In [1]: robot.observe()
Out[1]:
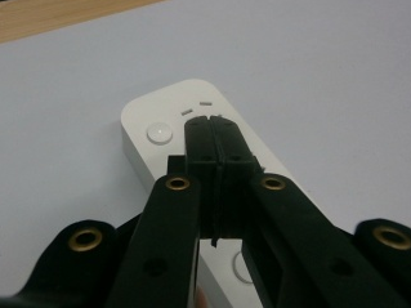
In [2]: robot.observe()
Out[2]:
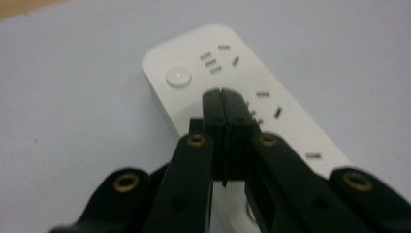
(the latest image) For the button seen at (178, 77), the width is 0.6 inches.
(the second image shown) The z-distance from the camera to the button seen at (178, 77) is 5.0 inches.
